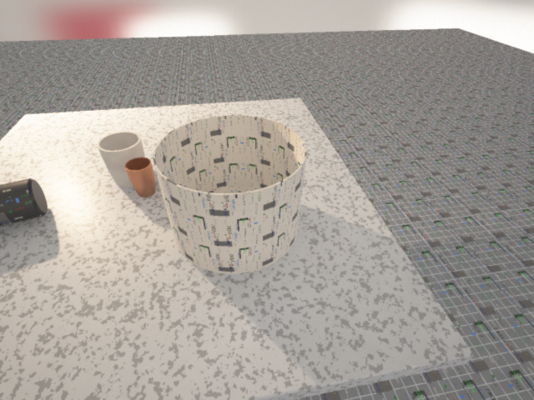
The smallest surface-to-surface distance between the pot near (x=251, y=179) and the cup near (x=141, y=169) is 7.8 cm.
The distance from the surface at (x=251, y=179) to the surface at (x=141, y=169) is 22.1 cm.
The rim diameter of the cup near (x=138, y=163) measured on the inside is 4.6 cm.
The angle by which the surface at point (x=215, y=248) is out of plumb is 1°.
